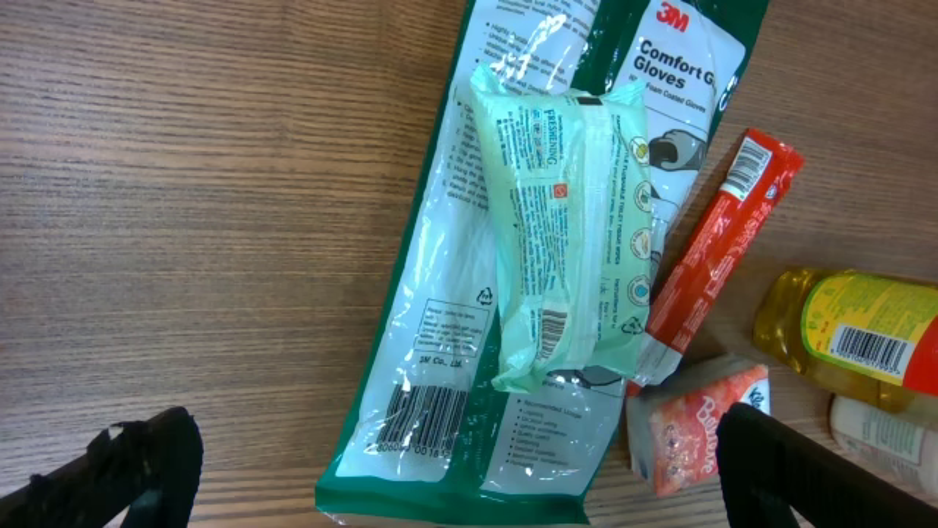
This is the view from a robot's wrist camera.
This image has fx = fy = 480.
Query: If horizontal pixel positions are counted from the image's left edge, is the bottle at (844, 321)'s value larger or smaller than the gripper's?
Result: larger
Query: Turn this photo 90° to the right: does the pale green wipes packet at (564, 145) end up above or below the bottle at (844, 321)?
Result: above
